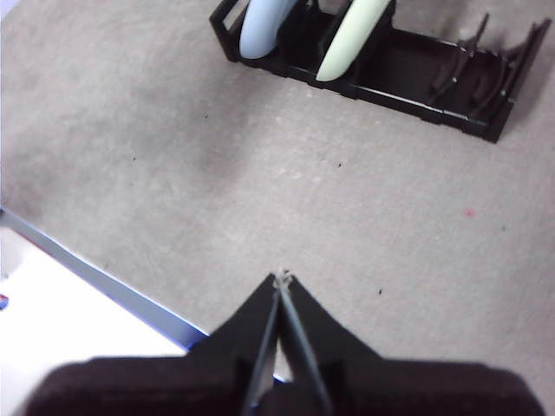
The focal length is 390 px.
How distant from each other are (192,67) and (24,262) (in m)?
0.375

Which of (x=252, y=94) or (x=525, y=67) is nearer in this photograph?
(x=525, y=67)

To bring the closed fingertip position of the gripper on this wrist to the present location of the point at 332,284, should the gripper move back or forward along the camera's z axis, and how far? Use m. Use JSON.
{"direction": "forward", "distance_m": 0.318}

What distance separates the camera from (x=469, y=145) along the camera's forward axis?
0.468 meters

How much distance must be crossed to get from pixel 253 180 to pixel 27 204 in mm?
350

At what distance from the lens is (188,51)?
2.080ft

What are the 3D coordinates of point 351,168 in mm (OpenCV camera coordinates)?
(84, -48, 491)

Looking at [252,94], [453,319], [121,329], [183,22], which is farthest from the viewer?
[183,22]

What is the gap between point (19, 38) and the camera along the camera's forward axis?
0.747 meters

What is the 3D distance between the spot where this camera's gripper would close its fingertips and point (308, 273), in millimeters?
334

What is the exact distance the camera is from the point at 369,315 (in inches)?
16.55

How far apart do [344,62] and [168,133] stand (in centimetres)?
28.1

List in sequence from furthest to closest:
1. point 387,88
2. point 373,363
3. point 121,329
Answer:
point 387,88, point 121,329, point 373,363

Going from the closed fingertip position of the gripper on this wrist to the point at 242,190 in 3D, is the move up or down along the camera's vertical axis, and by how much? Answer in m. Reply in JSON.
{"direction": "up", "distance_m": 0.051}

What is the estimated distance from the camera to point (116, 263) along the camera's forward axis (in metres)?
0.513

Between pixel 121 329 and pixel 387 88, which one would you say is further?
pixel 387 88

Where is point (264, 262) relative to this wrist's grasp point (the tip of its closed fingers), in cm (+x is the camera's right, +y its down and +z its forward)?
(-2.4, 3.7, 34.6)

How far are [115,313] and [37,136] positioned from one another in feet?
1.122

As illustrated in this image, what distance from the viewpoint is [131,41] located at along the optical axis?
2.209 ft

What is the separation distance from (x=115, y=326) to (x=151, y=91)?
35.5 cm

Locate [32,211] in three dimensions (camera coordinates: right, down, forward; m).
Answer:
(-0.369, 0.006, 0.576)

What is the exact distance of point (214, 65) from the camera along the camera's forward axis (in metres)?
0.609

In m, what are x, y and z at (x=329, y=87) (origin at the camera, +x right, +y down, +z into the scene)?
(0.062, -0.164, 0.537)

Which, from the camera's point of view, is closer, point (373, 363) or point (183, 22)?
point (373, 363)

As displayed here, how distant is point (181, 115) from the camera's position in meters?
0.585

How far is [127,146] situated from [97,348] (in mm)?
283

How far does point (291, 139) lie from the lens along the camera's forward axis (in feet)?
1.727
